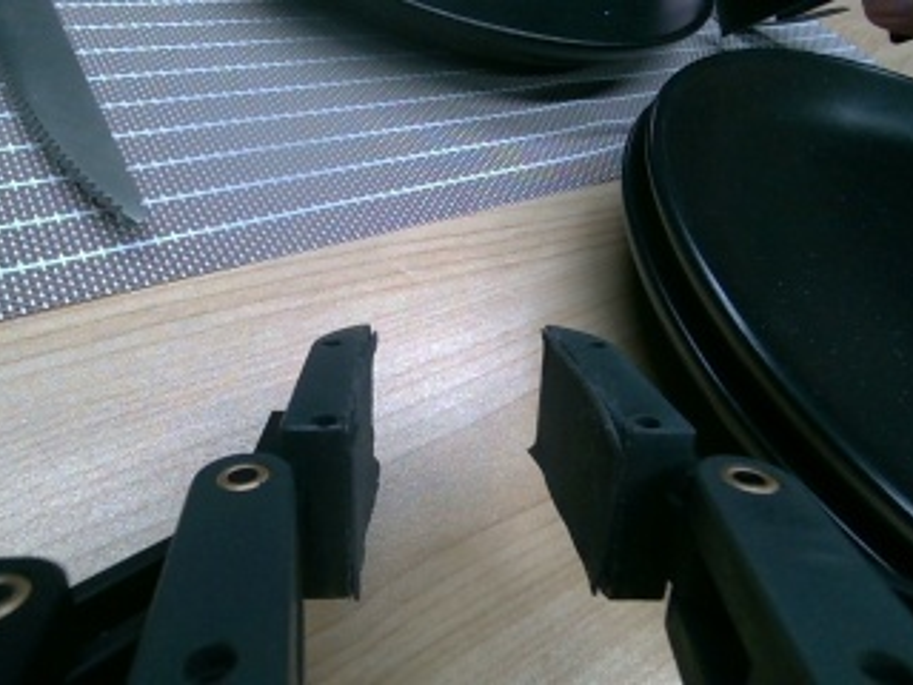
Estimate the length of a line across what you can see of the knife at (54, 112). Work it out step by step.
True span ≈ 1.7 cm
Endpoints: (29, 125), (91, 94)
Span in the image = √((91 - 29)² + (125 - 94)²) = 69 px
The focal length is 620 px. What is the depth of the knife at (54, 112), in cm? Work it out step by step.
Depth = focal length × true span / span in the image = 620 × 1.7 / 69 = 15.3 cm
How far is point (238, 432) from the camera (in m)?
0.12
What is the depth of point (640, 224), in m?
0.14
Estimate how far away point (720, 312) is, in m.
0.12
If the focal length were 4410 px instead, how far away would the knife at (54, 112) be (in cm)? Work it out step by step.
Depth = focal length × true span / span in the image = 4410 × 1.7 / 69 = 108.7 cm
